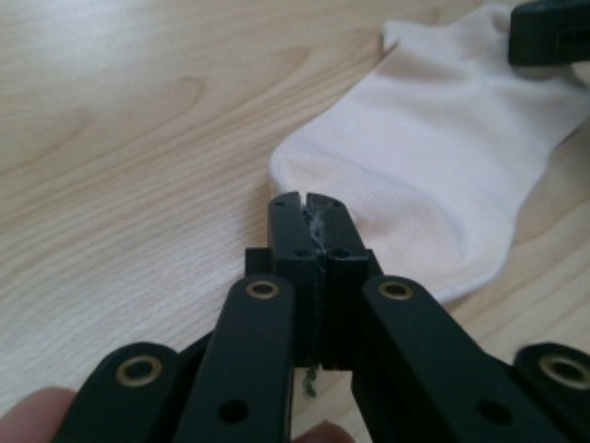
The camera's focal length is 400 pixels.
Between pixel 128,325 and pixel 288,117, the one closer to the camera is pixel 128,325.
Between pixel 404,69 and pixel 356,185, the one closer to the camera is pixel 356,185.
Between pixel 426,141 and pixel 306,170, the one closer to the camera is pixel 306,170.
